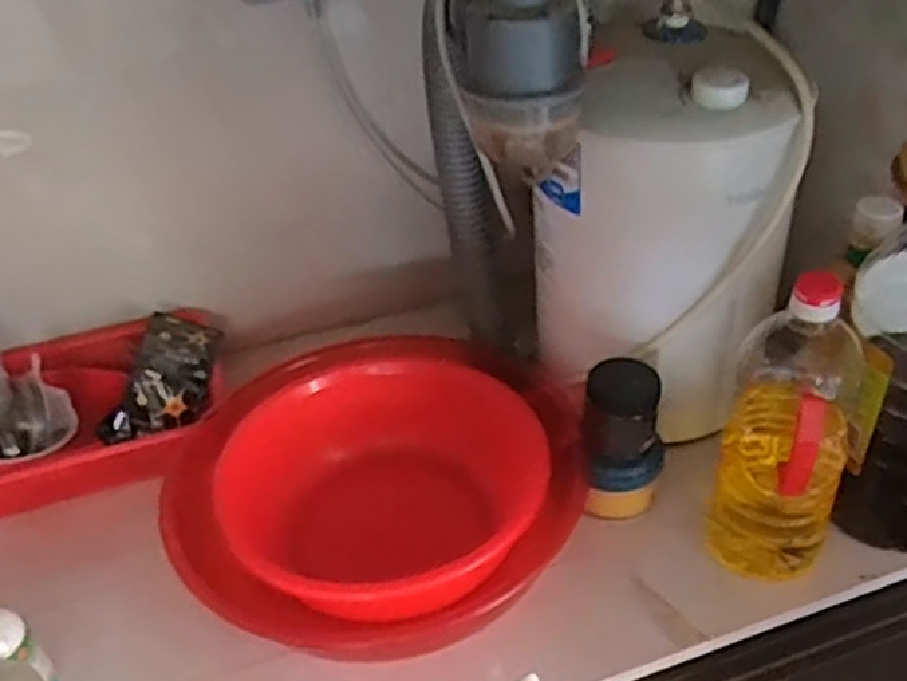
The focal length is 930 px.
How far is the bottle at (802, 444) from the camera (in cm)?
75.2
